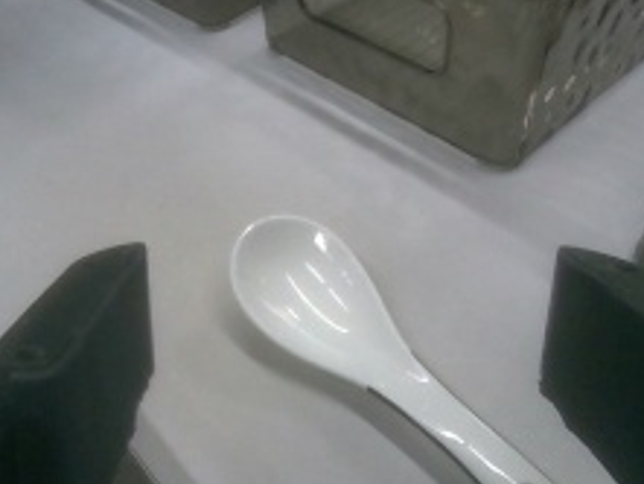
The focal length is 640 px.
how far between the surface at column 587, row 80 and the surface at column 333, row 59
About 10.9 cm.
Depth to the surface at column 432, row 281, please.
I'd say 22.6 cm.
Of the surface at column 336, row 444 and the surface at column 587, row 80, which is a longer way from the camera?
I'd go with the surface at column 587, row 80.
